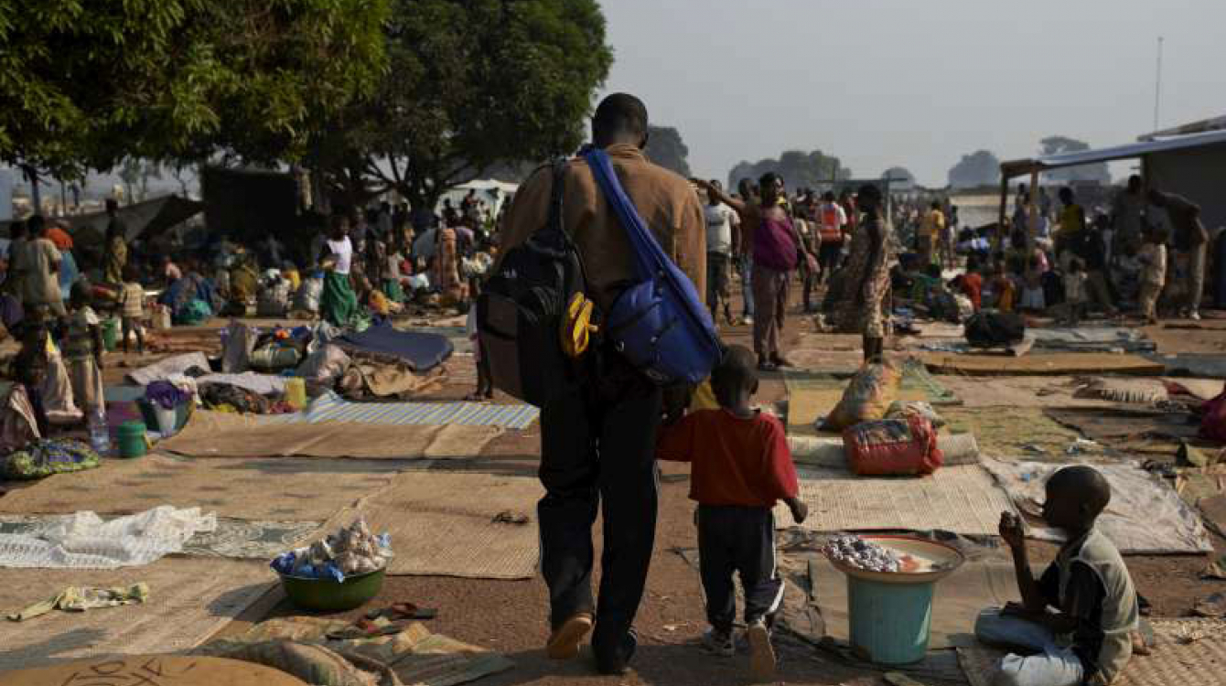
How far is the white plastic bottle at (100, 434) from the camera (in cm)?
817.2
